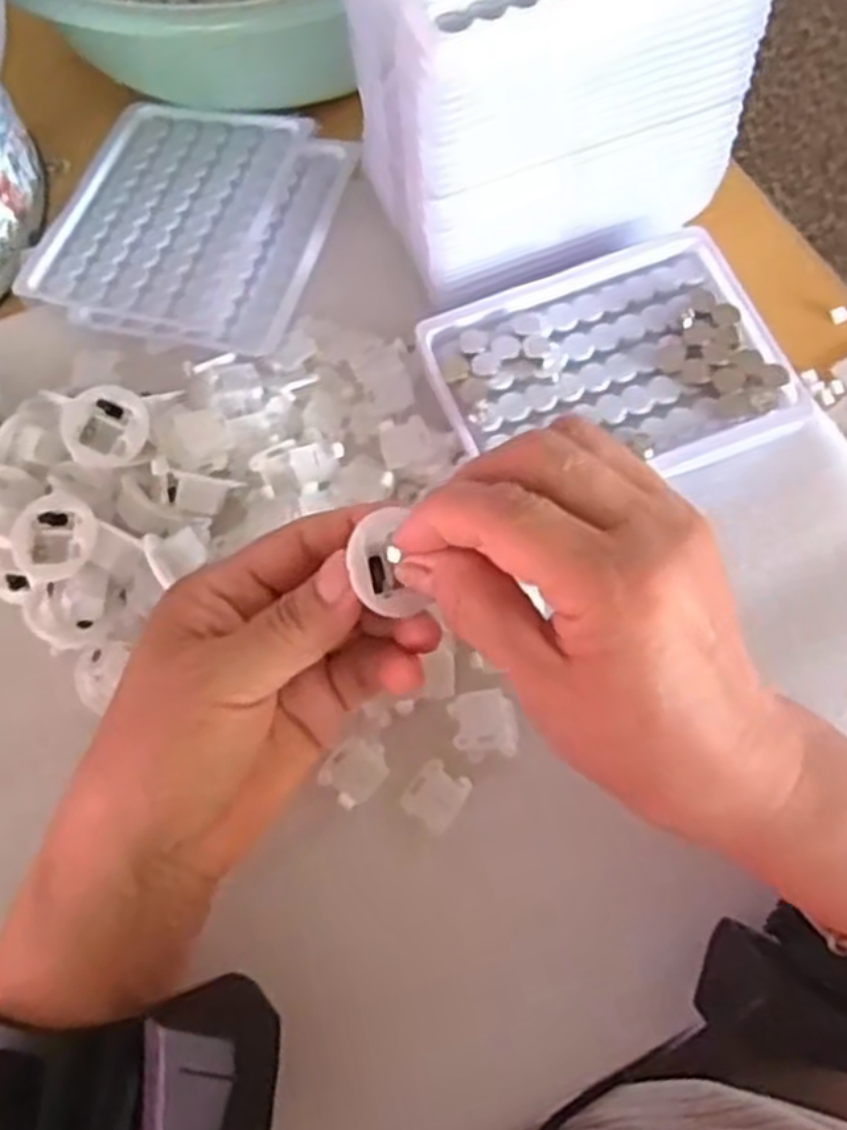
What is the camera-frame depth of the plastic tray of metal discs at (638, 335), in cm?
39.6
